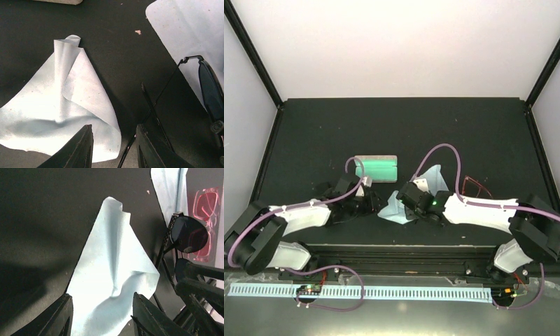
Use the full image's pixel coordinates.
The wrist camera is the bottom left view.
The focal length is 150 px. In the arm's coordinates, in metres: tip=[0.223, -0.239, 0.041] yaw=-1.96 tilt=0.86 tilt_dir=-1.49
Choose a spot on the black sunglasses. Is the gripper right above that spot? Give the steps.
Black sunglasses: pixel (188, 234)
Where the gripper would land: (74, 289)
Gap right in the picture ≈ 0.173 m
Gap up in the picture ≈ 0.045 m
Picture right, in the arm's axes = (cos(yaw), sin(yaw)) = (cos(-1.96), sin(-1.96)) = (-0.379, -0.925)
Picture up, in the arm's axes = (-sin(yaw), cos(yaw)) = (0.925, -0.379)
Move = gap right × picture right + gap up × picture up = 0.173 × (-0.379, -0.925) + 0.045 × (0.925, -0.379) = (-0.024, -0.177) m
New position = tip + move = (0.223, -0.239) + (-0.024, -0.177) = (0.199, -0.416) m
Length of the move = √((-0.024)² + (-0.177)²) = 0.179 m
Lined up (within 0.02 m)? 0.179 ≥ 0.02, so no
